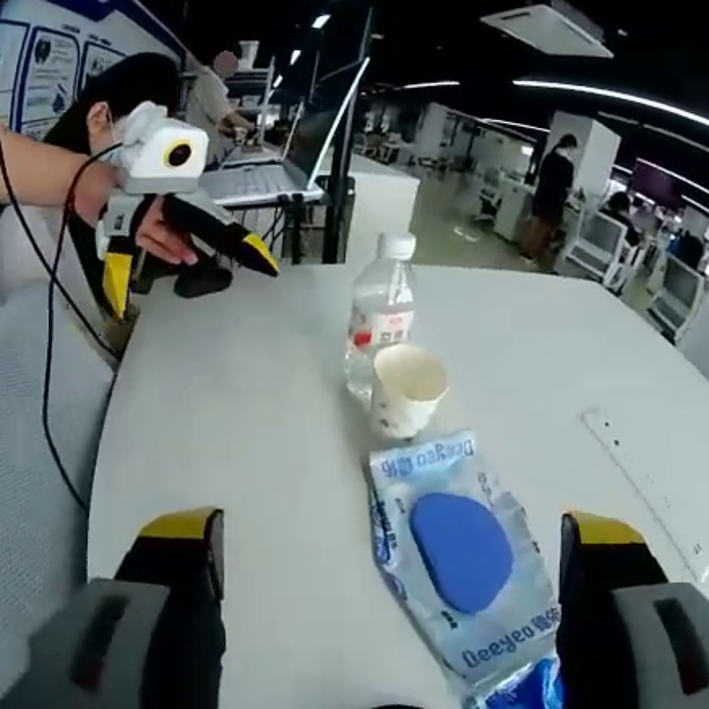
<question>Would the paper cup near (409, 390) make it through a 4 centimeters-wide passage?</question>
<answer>no</answer>
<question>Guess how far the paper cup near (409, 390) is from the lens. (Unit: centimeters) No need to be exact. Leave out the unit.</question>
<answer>28</answer>
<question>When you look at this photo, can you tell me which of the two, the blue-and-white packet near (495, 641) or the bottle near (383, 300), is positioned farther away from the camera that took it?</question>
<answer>bottle</answer>
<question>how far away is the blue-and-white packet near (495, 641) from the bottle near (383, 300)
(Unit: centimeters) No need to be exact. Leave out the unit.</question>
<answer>30</answer>
